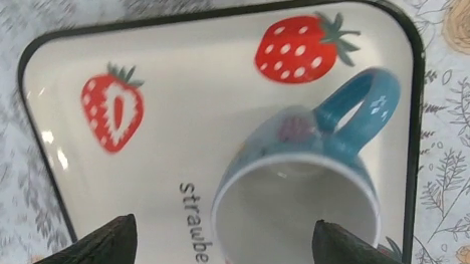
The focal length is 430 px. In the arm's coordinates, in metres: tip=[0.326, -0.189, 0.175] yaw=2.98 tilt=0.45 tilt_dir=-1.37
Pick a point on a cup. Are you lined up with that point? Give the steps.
Cup: pixel (295, 182)
Where the gripper would land: (246, 168)
Offset right in the image: about 0.022 m
Offset up in the image: about -0.056 m
Image right, in the arm's axes = (cos(yaw), sin(yaw)) = (cos(2.98), sin(2.98)) = (-0.987, 0.161)
Image up, in the arm's axes = (-sin(yaw), cos(yaw)) = (-0.161, -0.987)
Move = offset right * image right + offset up * image up = 0.022 * (-0.987, 0.161) + (-0.056) * (-0.161, -0.987) = (-0.013, 0.059) m
Target = tip + move = (0.326, -0.189) + (-0.013, 0.059) = (0.313, -0.130) m
Length of the move = sqrt((-0.013)^2 + 0.059^2) = 0.060 m
Lined up (within 0.02 m)? 0.060 >= 0.02, so no
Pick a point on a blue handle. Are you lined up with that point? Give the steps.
Blue handle: pixel (372, 89)
Where the gripper would land: (246, 168)
Offset right in the image: about 0.054 m
Offset up in the image: about 0.033 m
Image right, in the arm's axes = (cos(yaw), sin(yaw)) = (cos(2.98), sin(2.98)) = (-0.987, 0.161)
Image up, in the arm's axes = (-sin(yaw), cos(yaw)) = (-0.161, -0.987)
Move = offset right * image right + offset up * image up = 0.054 * (-0.987, 0.161) + 0.033 * (-0.161, -0.987) = (-0.059, -0.024) m
Target = tip + move = (0.326, -0.189) + (-0.059, -0.024) = (0.267, -0.213) m
Length of the move = sqrt((-0.059)^2 + (-0.024)^2) = 0.064 m
Lined up (within 0.02 m)? 0.064 >= 0.02, so no
